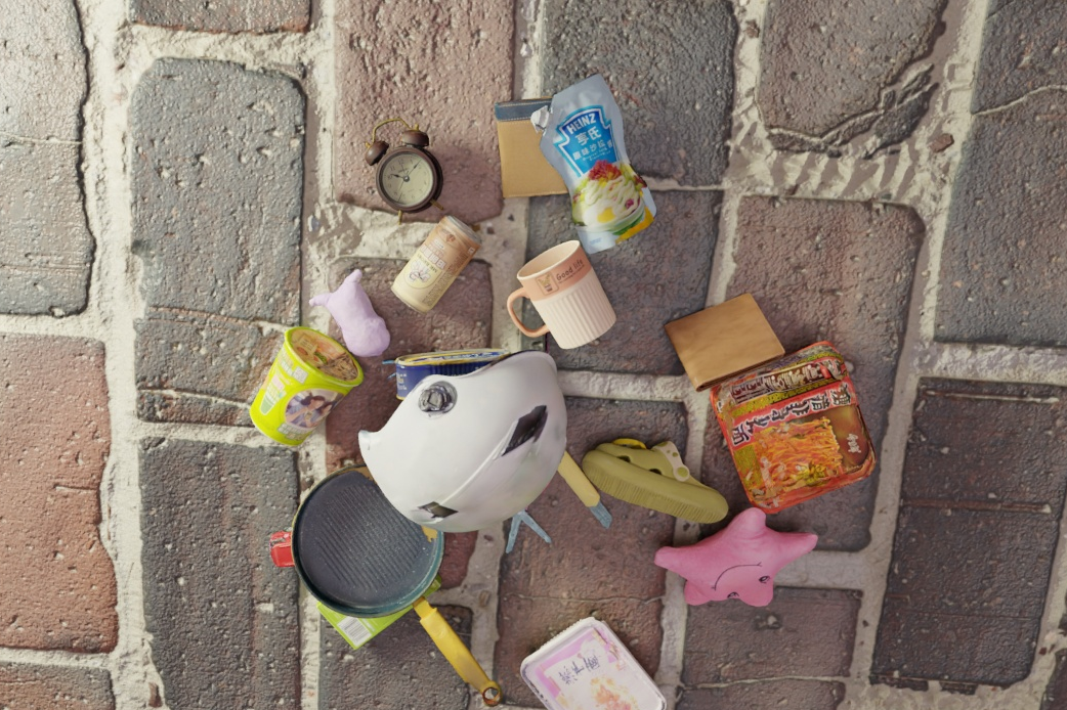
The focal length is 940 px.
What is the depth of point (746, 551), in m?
1.175
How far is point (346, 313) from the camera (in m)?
1.165
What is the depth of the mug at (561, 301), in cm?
114.1
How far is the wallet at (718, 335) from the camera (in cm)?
114.7
